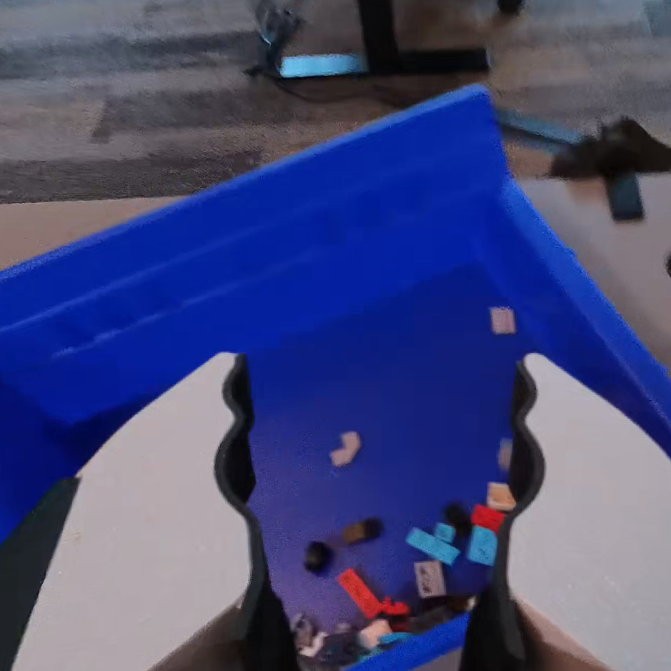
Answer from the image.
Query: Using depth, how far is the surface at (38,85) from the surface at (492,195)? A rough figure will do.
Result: 6 ft
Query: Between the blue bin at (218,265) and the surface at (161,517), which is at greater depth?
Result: the blue bin at (218,265)
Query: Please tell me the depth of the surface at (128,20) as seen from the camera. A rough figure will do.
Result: 7 ft
